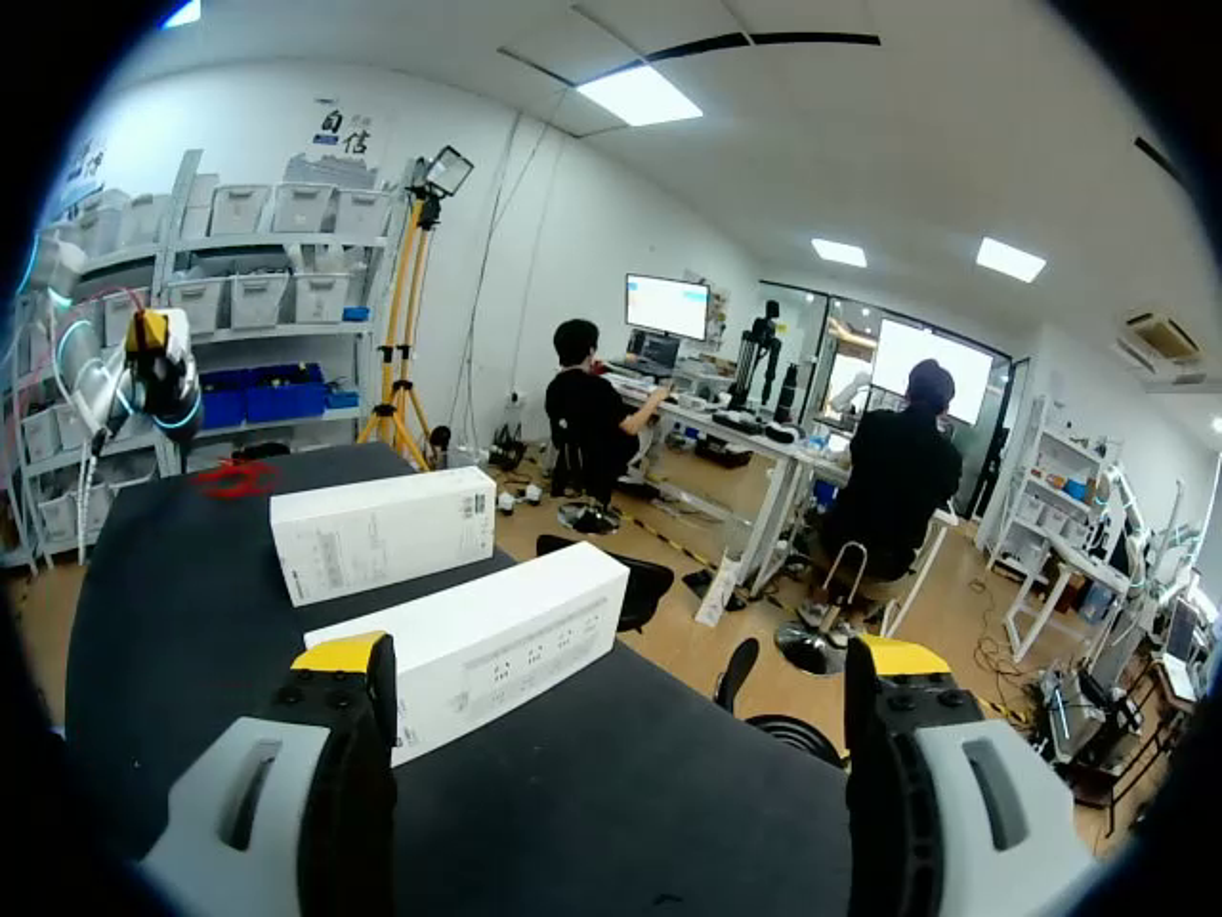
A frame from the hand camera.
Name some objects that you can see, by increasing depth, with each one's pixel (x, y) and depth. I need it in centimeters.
- white box: [468, 654], 24.0 cm
- white box: [335, 541], 34.0 cm
- black chair: [793, 732], 72.5 cm
- black chair: [648, 581], 83.6 cm
- white storage bin: [319, 297], 123.2 cm
- white storage bin: [361, 213], 128.1 cm
- computer monitor: [669, 306], 238.4 cm

